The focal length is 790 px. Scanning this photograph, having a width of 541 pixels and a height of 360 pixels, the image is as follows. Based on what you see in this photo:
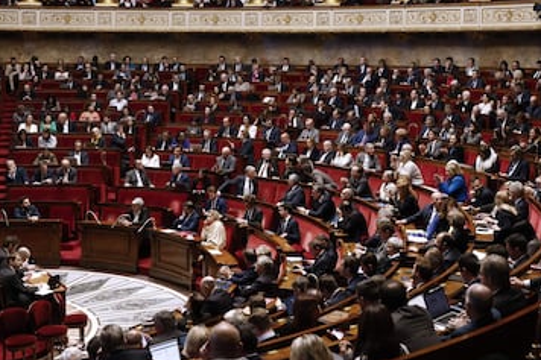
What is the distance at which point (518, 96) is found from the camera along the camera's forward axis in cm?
1687

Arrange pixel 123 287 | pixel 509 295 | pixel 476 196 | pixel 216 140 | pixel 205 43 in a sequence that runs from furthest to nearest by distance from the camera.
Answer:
pixel 205 43, pixel 216 140, pixel 123 287, pixel 476 196, pixel 509 295

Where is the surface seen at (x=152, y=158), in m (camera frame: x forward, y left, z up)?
(18.30, 2.68, 0.51)

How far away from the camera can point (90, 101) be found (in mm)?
22059

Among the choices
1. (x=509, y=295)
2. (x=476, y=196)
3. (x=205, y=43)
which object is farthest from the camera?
(x=205, y=43)

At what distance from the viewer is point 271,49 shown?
27.1 meters

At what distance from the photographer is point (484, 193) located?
36.2ft

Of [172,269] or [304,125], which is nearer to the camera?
[172,269]

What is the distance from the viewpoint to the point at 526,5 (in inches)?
835

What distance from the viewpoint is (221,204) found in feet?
49.0

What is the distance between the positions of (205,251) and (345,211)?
7.87 feet

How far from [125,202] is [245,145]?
9.19 feet

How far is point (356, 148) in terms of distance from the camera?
16.1 metres

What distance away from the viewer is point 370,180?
13.9 metres

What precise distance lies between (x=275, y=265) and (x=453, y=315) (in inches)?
146

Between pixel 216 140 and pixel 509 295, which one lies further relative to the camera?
pixel 216 140

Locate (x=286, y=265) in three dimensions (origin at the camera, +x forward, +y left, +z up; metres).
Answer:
(10.50, -0.22, -1.10)

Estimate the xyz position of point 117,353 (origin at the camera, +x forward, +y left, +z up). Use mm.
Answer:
(5977, 1105, -1250)

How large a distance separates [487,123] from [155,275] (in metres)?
7.33

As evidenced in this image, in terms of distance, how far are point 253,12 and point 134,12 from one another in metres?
4.33

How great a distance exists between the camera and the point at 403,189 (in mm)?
11468

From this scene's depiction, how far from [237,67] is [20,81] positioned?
6.55 metres
